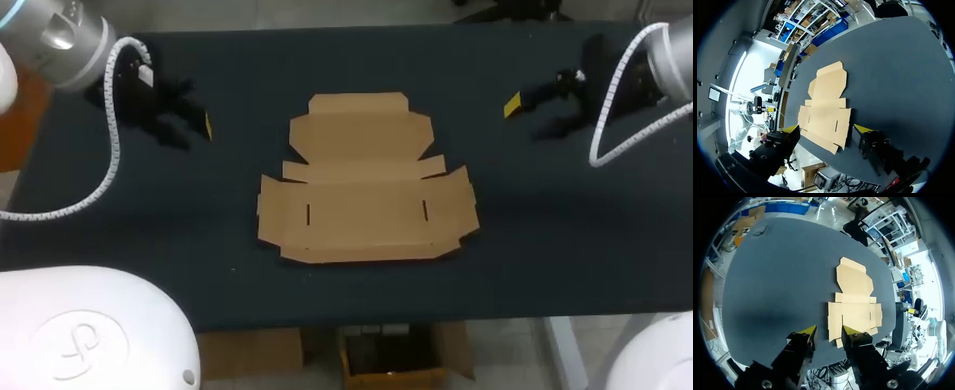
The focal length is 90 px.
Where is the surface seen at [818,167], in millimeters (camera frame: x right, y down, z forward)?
(-125, 1113, 984)

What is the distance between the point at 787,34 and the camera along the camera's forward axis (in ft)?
7.49

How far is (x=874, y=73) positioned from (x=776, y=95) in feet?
4.97

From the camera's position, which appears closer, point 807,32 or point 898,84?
point 898,84

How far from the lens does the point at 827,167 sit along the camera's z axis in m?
0.95

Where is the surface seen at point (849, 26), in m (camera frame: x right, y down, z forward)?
(0.576, -1.817, 1.587)

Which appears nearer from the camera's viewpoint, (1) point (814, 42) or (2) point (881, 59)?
(2) point (881, 59)

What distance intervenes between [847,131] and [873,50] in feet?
1.03

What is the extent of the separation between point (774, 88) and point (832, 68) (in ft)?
8.42

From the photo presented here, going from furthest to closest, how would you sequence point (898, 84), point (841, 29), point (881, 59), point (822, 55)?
point (841, 29), point (822, 55), point (881, 59), point (898, 84)

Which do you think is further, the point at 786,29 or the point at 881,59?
the point at 786,29

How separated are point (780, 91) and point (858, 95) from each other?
144.2cm

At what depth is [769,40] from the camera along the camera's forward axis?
2.33 m

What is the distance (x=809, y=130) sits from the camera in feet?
1.39

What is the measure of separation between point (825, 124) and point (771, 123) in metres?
1.39

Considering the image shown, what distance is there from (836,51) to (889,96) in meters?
0.36

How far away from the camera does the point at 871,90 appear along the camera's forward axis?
0.24 metres

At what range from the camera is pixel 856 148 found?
0.22m

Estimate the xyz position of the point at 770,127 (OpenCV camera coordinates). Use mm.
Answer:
(-1023, 559, 1208)

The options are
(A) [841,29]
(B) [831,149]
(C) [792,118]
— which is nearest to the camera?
(B) [831,149]

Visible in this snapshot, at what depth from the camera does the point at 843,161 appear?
0.23 metres

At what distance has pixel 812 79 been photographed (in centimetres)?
52.6

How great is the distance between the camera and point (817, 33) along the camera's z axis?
208.2cm
